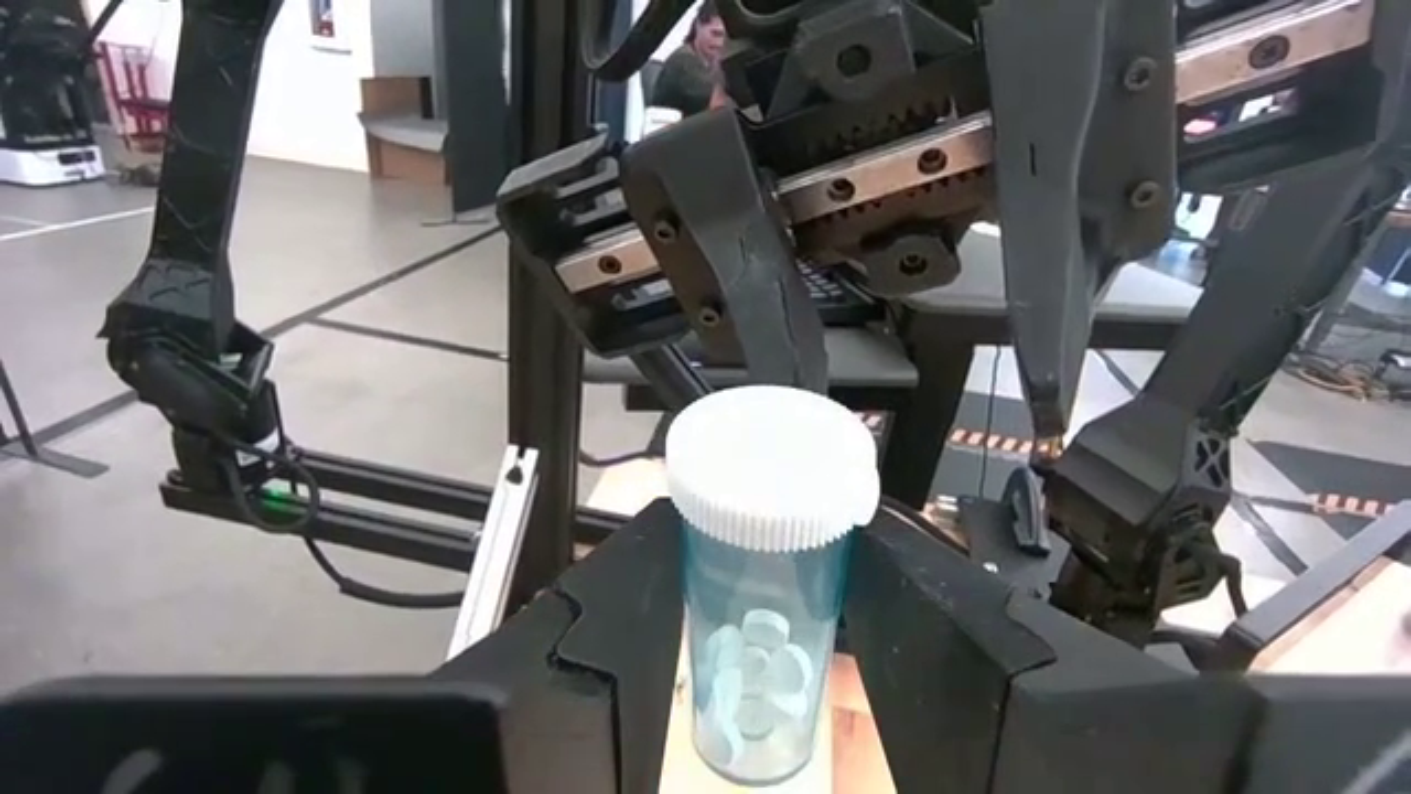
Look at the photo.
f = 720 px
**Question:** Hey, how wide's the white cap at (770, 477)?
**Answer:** 2.6 centimetres

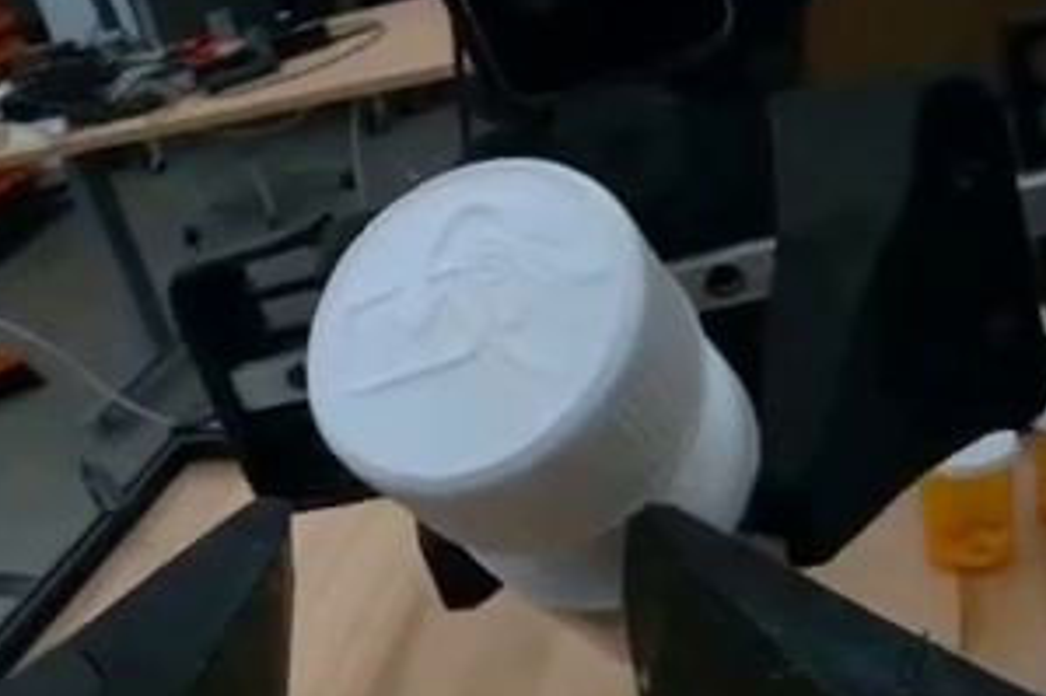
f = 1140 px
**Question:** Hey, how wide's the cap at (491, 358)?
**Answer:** 3.6 centimetres

